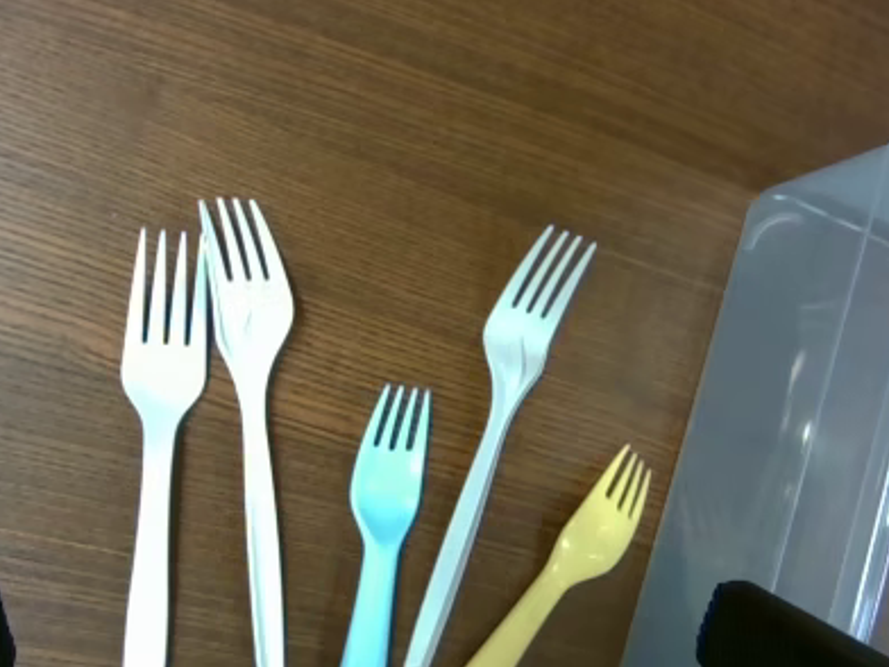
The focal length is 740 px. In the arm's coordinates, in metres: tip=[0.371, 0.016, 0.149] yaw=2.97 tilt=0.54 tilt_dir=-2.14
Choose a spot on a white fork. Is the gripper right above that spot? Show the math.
White fork: pixel (166, 357)
Where the gripper would land: (252, 473)
Gap right in the picture ~ -0.029 m
Gap up in the picture ~ 0.039 m
Picture right, in the arm's axes = (cos(yaw), sin(yaw)) = (cos(2.97), sin(2.97)) = (-0.985, 0.171)
Picture up, in the arm's axes = (-sin(yaw), cos(yaw)) = (-0.171, -0.985)
Move = gap right * picture right + gap up * picture up = -0.029 * (-0.985, 0.171) + 0.039 * (-0.171, -0.985) = (0.022, -0.043) m
Goal = tip + move = (0.371, 0.016) + (0.022, -0.043) = (0.393, -0.027) m
Length of the move = sqrt(0.022**2 + (-0.043)**2) = 0.048 m
Lined up (within 0.02 m)? 0.048 >= 0.02, so no
